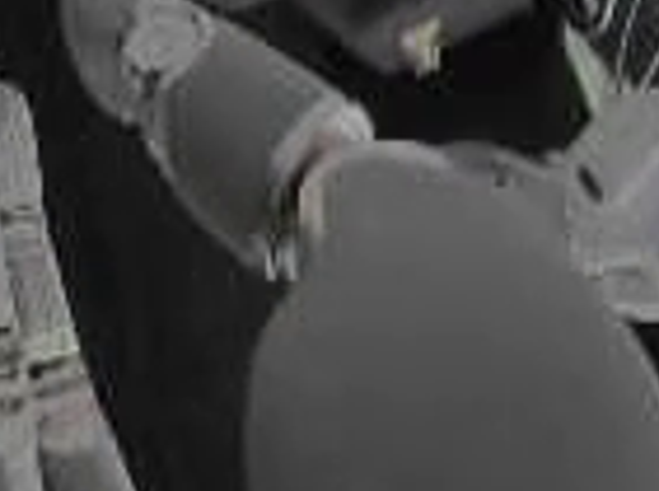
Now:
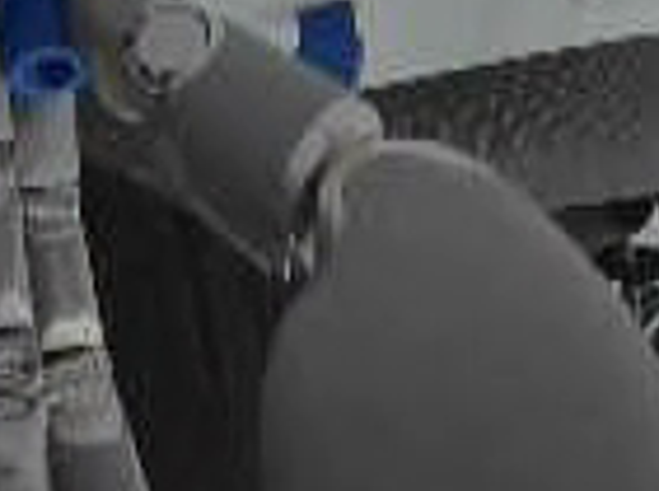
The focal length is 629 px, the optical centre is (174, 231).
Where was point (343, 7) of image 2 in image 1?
out of view
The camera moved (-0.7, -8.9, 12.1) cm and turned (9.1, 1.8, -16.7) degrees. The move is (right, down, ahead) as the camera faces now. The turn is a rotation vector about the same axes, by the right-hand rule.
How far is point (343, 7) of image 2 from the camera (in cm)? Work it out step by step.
In image 1: out of view, so can't triangulate
Estimated depth ≈ 18.6 cm
